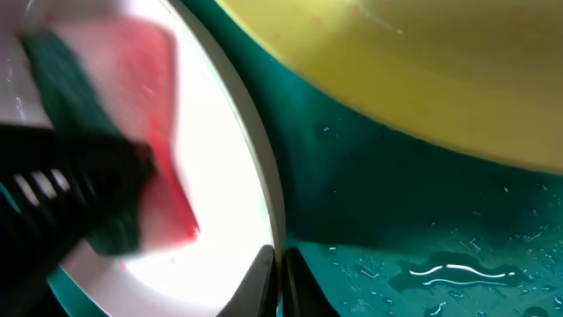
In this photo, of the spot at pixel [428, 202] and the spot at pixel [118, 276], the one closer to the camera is the spot at pixel [428, 202].
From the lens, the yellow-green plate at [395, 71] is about 7.2 cm away.
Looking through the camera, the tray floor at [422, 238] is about 8.4 cm away.
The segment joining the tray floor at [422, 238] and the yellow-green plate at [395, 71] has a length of 4.9 cm.
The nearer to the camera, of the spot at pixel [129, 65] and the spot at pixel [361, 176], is the spot at pixel [361, 176].
